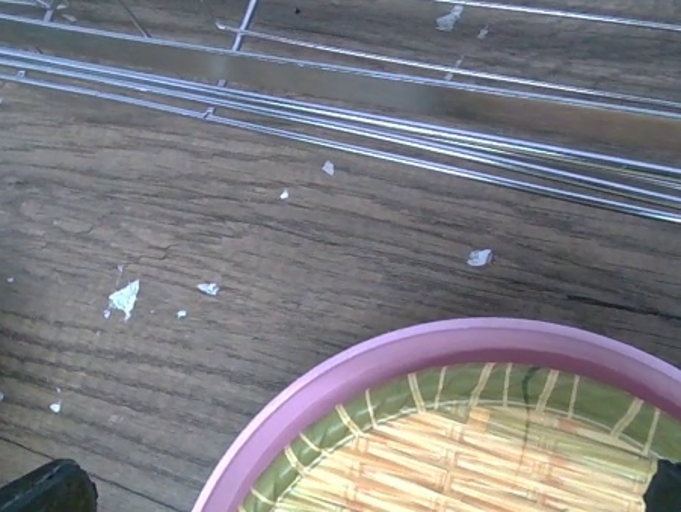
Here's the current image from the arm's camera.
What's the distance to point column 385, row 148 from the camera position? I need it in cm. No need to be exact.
26 centimetres
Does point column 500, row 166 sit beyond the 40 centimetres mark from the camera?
no
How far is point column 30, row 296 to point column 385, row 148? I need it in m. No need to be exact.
0.19 metres
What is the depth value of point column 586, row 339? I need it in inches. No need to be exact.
7 inches
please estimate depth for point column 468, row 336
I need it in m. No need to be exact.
0.18 metres
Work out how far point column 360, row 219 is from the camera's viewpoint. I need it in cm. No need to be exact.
25 centimetres
